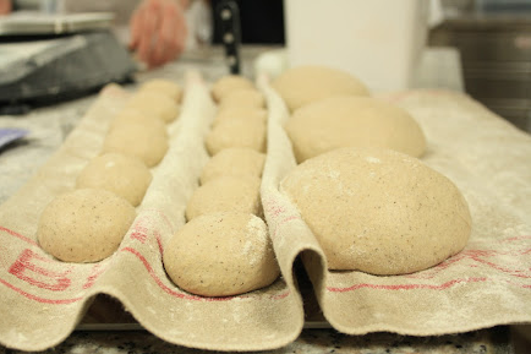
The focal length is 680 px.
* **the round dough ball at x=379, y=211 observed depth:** 0.621 metres.
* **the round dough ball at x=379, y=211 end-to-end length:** 0.180 metres.
